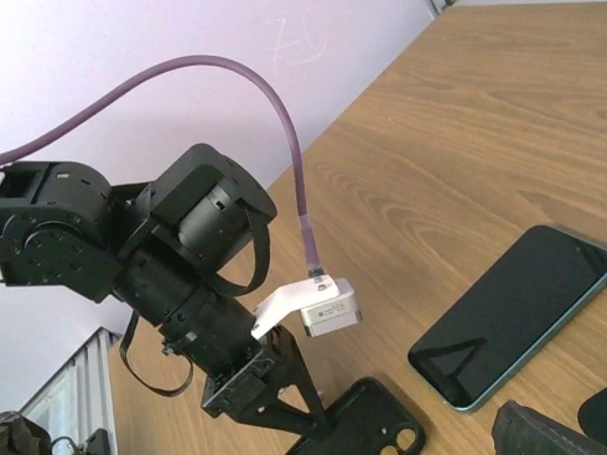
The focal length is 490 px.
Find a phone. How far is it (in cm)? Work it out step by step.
Location: (551, 272)
Edges: (434, 389), (584, 239)
Size in pixels = sqrt((584 - 434)^2 + (389 - 239)^2) = 212 px
Real size ≈ 14.7 cm
Distance = focal length * real size / size in pixels = 490 * 14.7 / 212 = 34.0 cm
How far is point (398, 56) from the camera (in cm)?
68.0
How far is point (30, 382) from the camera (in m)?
0.80
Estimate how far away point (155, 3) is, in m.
0.60
